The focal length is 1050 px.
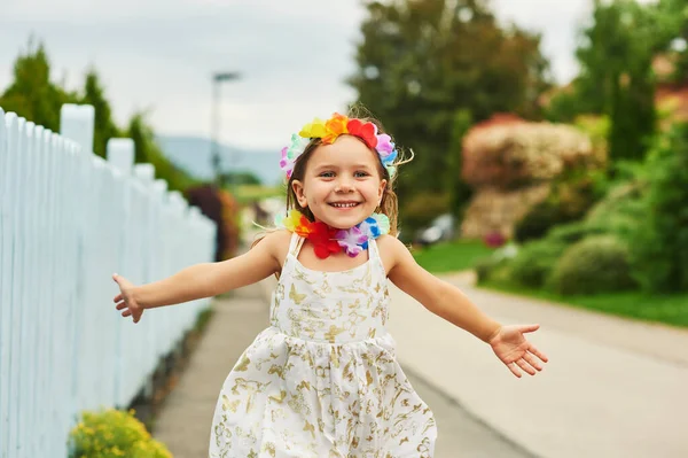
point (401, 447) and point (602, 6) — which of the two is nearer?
point (401, 447)

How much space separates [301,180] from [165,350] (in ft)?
22.1

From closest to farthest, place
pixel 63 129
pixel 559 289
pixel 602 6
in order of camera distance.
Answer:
pixel 63 129 < pixel 559 289 < pixel 602 6

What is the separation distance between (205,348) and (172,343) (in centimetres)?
155

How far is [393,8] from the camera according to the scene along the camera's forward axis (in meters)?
54.5

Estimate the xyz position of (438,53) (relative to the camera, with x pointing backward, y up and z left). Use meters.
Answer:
(-53.03, 8.87, -4.79)

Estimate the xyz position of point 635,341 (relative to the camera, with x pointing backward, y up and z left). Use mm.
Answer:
(-12477, -1337, -3473)

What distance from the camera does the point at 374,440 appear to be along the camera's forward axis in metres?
3.34

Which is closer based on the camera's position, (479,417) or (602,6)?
(479,417)

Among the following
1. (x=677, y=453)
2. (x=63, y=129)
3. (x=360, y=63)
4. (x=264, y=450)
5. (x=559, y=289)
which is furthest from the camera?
(x=360, y=63)

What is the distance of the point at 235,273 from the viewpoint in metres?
3.45

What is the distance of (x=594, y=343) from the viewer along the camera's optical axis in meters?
12.2

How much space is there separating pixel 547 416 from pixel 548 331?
20.3 ft

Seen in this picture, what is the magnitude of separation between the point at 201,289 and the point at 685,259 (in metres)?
13.7

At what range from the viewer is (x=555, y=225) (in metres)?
27.2

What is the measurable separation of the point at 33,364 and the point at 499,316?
1279cm

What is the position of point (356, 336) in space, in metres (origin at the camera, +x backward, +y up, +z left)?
(-3.30, -0.34, -0.04)

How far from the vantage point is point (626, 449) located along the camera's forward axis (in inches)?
250

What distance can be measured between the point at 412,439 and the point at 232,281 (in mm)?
785

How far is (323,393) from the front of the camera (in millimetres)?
3256

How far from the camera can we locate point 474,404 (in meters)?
7.97

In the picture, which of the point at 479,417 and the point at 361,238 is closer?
the point at 361,238

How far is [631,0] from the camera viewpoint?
48500 millimetres
